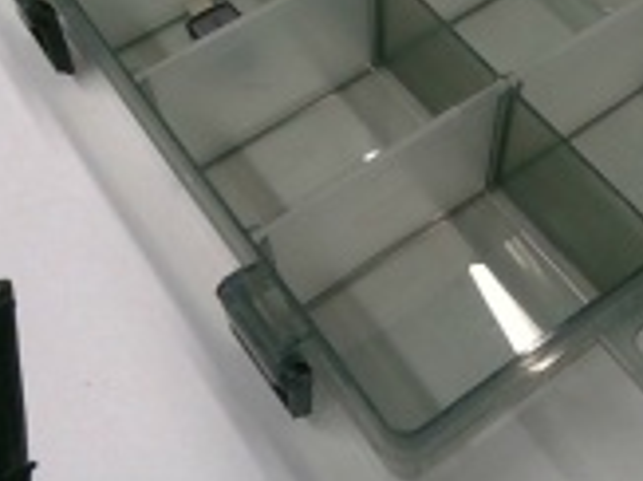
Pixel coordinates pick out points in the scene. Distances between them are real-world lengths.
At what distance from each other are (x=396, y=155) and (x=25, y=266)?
0.10 m

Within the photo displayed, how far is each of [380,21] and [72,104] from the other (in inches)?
3.46

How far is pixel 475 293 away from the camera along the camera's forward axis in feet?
0.66

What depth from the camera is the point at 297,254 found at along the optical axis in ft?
0.59

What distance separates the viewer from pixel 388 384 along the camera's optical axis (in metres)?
0.19

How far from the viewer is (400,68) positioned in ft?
0.73

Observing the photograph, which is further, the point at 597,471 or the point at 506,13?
the point at 506,13

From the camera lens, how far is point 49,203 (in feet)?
0.73

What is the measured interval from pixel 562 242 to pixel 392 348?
0.153 feet

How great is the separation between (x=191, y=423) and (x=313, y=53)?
94mm

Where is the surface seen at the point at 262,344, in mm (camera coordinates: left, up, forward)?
(11, -20, 168)

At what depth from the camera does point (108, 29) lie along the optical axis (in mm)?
234

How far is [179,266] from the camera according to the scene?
21.1 cm

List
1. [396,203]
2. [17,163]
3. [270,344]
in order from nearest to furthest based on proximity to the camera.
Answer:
1. [270,344]
2. [396,203]
3. [17,163]

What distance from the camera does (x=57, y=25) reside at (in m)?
0.22

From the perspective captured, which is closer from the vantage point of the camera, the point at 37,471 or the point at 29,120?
the point at 37,471

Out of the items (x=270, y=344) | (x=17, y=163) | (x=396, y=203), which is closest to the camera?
(x=270, y=344)

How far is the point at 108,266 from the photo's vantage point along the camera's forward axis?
0.21 metres

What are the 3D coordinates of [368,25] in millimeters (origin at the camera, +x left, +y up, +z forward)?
(-12, 55, 218)

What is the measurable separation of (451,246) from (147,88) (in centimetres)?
7.9

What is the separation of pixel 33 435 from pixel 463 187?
0.373ft

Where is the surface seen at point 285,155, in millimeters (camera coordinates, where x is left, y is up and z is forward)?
(9, 22, 223)

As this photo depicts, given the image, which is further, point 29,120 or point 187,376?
point 29,120
